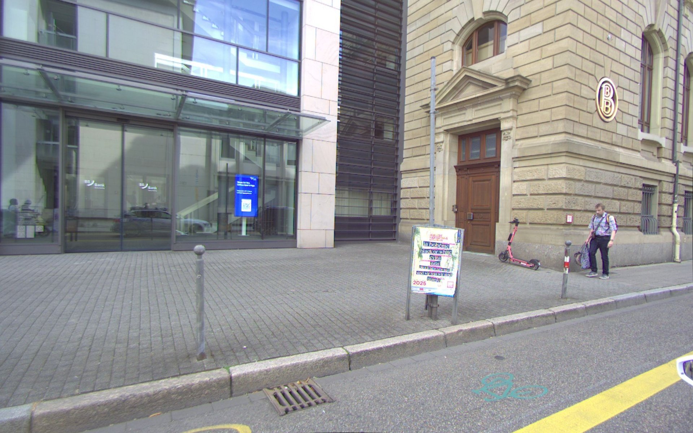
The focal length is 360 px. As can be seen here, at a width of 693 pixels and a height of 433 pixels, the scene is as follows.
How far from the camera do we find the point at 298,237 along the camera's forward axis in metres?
11.3

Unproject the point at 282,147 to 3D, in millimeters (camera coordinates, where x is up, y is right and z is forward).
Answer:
(6170, -5966, 31793)

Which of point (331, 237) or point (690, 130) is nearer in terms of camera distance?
point (331, 237)

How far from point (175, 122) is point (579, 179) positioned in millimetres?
11131

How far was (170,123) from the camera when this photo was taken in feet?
31.4

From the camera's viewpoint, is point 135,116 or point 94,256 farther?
point 135,116

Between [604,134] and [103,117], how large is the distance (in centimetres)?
1381

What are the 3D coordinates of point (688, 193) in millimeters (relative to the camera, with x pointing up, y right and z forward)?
(985, 13614, 14247)

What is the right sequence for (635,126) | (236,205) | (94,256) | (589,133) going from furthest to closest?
1. (236,205)
2. (635,126)
3. (589,133)
4. (94,256)

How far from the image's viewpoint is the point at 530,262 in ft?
30.2

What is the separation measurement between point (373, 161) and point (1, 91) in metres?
10.5

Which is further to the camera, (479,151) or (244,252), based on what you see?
(479,151)

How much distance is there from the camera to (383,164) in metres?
14.1

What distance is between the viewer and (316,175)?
11.5 meters

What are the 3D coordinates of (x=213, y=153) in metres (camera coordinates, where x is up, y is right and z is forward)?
(5.12, -10.99, 28.72)

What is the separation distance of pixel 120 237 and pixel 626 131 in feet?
49.9

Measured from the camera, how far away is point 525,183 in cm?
1009

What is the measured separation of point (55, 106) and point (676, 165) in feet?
63.7

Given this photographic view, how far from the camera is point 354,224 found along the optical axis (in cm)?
1353

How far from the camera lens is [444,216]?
493 inches

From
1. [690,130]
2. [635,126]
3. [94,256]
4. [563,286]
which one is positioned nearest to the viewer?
[563,286]

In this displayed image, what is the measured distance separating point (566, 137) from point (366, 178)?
6.68 m

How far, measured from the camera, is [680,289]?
8218 mm
